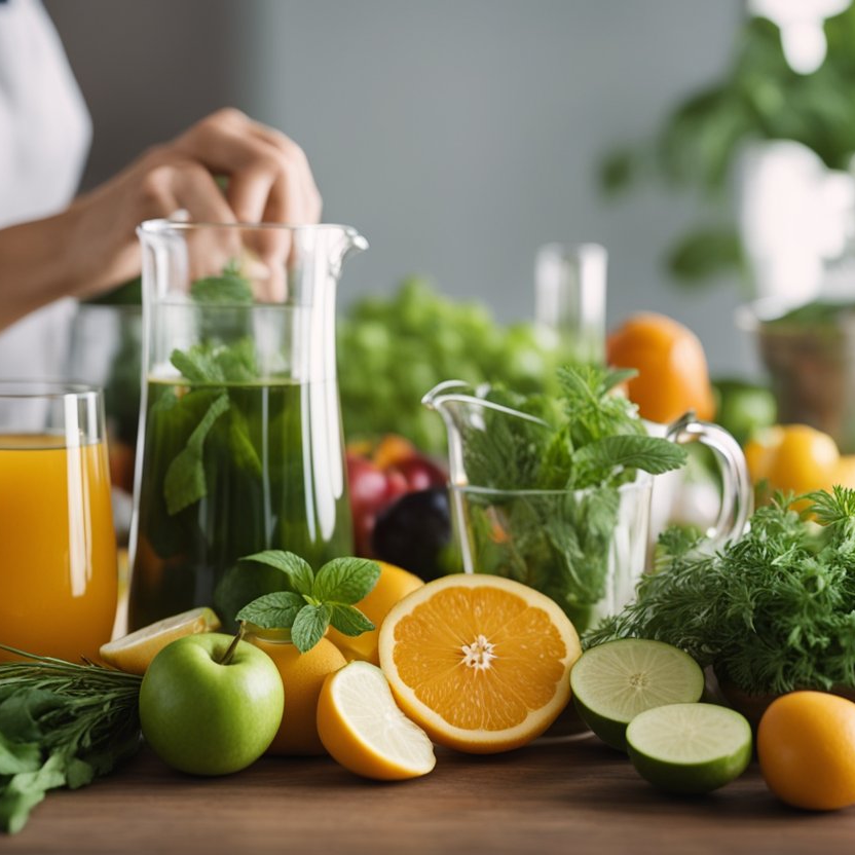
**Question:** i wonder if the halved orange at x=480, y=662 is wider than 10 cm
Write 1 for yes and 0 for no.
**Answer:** 0

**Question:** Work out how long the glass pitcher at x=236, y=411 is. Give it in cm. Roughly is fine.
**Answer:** 18

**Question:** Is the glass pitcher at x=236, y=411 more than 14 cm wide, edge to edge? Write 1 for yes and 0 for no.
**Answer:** 0

